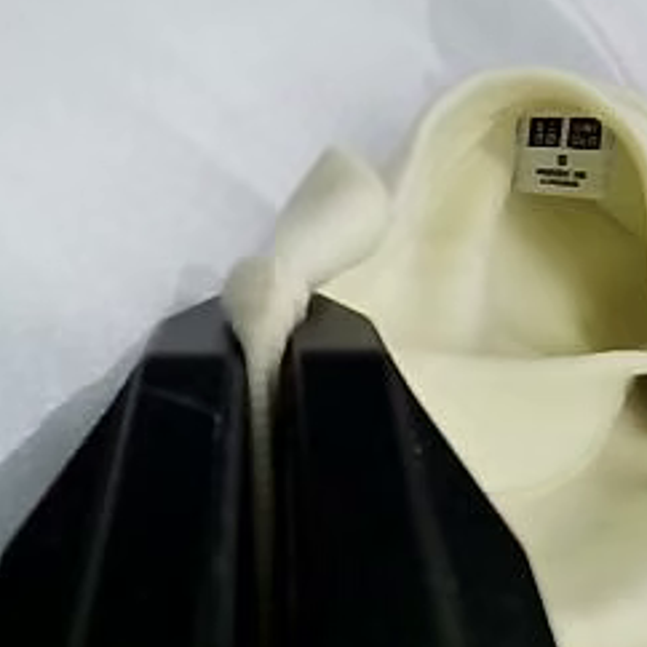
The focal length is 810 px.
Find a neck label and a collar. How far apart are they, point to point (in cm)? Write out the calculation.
Neck label: at (565, 153), depth: about 12.7 cm
Collar: at (479, 199), depth: about 12.6 cm
Gap in the image plane: about 1.5 cm
Depth gap = 12.7 - 12.6 = 0.1 cm
Total distance = sqrt(gap in the image plane^2 + depth gap^2) = sqrt(1.5^2 + 0.1^2) = 1.5 cm
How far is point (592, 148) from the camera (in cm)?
12.7
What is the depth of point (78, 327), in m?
0.10
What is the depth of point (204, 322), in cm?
9.2
